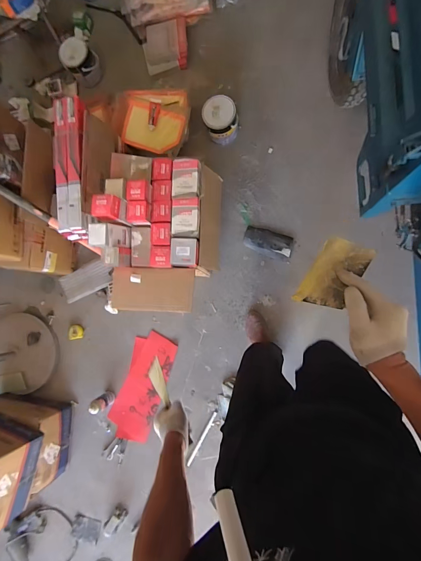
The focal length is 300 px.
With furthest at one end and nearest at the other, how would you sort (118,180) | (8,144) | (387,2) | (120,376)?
(120,376)
(8,144)
(118,180)
(387,2)

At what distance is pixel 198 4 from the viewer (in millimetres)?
1493

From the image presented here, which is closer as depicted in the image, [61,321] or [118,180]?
[118,180]

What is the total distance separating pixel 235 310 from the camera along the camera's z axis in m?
1.48

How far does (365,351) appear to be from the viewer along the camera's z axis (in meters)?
0.41

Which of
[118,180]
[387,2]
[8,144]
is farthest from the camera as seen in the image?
[8,144]

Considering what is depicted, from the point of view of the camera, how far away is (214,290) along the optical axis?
1500 millimetres

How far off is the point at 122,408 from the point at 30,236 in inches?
36.34

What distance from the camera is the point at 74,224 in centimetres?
122.0

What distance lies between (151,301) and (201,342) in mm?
431

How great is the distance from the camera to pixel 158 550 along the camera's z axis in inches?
16.19

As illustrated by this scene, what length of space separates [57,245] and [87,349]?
0.54 metres

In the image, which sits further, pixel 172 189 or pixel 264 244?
pixel 264 244

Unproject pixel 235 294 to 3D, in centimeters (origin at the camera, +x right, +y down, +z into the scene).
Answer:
(12.2, 6.8, 148.1)

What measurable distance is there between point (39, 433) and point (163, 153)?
4.368ft

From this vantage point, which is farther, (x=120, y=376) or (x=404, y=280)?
(x=120, y=376)

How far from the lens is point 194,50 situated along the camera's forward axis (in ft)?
5.12

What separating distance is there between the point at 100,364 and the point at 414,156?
4.863 ft

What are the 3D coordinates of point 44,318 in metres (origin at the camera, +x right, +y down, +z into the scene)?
(-0.869, 0.198, 1.593)

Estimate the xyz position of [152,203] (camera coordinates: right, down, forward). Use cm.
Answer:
(-22.3, -29.4, 116.0)

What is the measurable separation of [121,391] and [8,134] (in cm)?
126.5

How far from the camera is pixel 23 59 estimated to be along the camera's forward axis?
1.77m

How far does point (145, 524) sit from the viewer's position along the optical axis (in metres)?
0.46
